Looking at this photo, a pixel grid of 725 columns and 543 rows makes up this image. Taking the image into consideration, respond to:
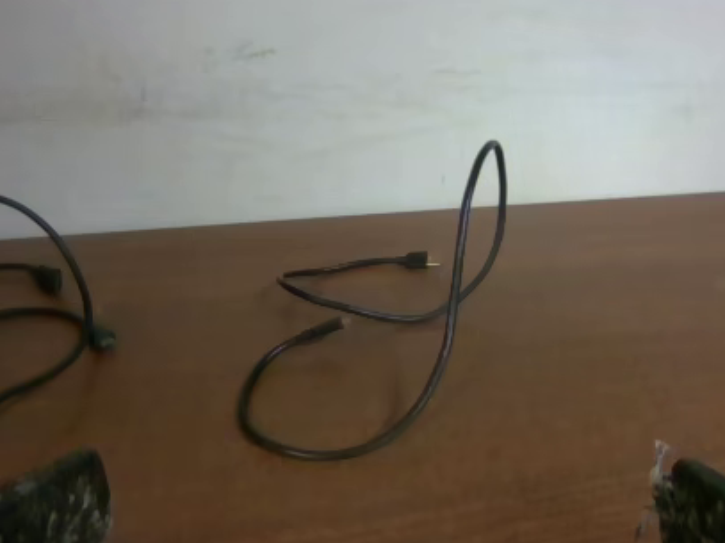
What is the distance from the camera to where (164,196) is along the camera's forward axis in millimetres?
613

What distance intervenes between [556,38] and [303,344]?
392 millimetres

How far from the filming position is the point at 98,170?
596mm

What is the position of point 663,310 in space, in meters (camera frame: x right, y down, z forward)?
(0.238, 0.031, 0.442)

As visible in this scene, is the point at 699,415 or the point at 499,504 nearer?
the point at 499,504

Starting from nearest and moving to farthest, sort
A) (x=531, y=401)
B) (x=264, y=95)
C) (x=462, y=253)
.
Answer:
(x=531, y=401) < (x=462, y=253) < (x=264, y=95)

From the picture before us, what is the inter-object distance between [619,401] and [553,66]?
14.33 inches

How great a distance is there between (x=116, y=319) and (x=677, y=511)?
1.489 feet

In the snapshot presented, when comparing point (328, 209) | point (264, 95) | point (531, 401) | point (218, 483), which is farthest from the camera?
point (328, 209)

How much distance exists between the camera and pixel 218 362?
41.3cm

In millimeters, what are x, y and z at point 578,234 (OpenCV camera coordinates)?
(217, -37, 570)

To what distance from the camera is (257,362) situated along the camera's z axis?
16.18 inches

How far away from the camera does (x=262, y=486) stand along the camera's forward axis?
1.024ft

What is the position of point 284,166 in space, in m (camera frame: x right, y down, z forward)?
(-0.080, -0.108, 0.606)

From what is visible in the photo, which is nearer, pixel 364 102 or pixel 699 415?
pixel 699 415

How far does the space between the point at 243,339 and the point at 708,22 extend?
54.5 centimetres

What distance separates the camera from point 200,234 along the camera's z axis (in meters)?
0.608

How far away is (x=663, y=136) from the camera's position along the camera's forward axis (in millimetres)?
615

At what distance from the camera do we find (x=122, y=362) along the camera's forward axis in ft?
1.376

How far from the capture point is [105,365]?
1.365 feet

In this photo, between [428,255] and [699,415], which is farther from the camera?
[428,255]

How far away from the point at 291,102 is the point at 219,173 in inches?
4.13

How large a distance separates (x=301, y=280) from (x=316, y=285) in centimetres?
1.8
